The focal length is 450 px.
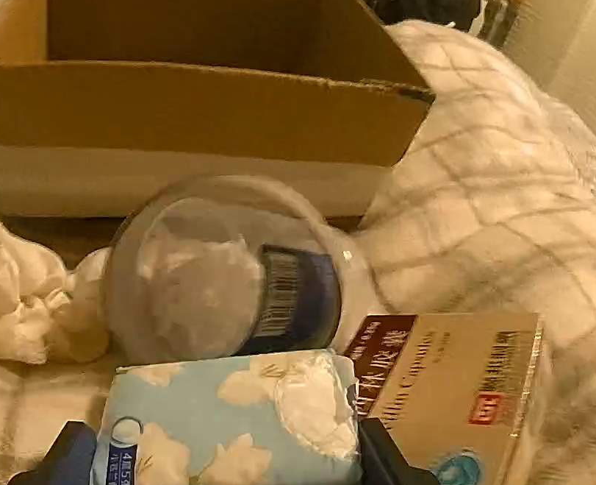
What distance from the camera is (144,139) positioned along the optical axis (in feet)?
0.547

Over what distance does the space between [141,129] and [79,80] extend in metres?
0.032

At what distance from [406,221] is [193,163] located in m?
0.134

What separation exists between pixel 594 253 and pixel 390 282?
0.458 ft

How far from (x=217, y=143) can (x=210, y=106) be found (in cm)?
1.8

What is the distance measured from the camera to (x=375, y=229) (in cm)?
24.9

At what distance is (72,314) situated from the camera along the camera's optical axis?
14.2 cm

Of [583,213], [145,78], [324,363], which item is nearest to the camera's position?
[324,363]

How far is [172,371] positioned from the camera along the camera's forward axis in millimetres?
116

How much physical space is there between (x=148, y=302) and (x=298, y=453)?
0.225 feet

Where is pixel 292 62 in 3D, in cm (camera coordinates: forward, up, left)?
(34.8, 14.5, 0.0)

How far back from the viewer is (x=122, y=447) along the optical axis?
96 millimetres

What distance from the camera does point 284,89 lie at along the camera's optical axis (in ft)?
0.541

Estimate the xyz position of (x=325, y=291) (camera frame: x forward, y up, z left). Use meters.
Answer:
(0.147, -0.016, -0.009)

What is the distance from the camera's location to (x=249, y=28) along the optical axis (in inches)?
12.42

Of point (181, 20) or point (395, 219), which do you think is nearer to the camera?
point (395, 219)

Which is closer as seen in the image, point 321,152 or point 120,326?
point 120,326

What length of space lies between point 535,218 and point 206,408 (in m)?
0.258

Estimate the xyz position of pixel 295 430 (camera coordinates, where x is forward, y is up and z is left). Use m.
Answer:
(0.101, -0.044, 0.000)

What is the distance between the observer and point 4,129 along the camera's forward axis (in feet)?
0.480

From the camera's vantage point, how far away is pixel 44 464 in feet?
0.244

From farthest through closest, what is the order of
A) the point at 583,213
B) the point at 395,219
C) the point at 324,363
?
the point at 583,213
the point at 395,219
the point at 324,363

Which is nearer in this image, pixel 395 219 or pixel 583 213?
pixel 395 219
